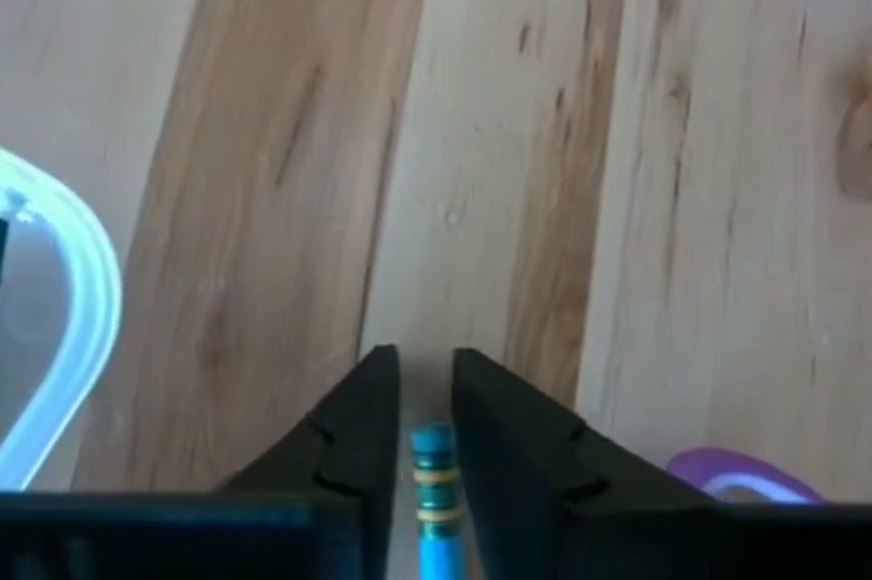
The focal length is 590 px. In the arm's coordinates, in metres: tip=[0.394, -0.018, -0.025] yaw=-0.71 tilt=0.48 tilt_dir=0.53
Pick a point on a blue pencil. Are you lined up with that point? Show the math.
Blue pencil: pixel (431, 491)
Where the gripper would land: (426, 379)
Error right in the image ~ 0.000 m
Error up in the image ~ -0.020 m
Image right, in the arm's axes = (cos(yaw), sin(yaw)) = (cos(-0.71), sin(-0.71)) = (0.758, -0.652)
Image up, in the arm's axes = (-sin(yaw), cos(yaw)) = (0.652, 0.758)
Move = error right * image right + error up * image up = 0.000 * (0.758, -0.652) + (-0.020) * (0.652, 0.758) = (-0.013, -0.015) m
New position = tip + move = (0.394, -0.018) + (-0.013, -0.015) = (0.381, -0.033) m
Distance to move = sqrt((-0.013)**2 + (-0.015)**2) = 0.01985 m
Lined up (within 0.02 m)? 0.01985 < 0.02, so yes
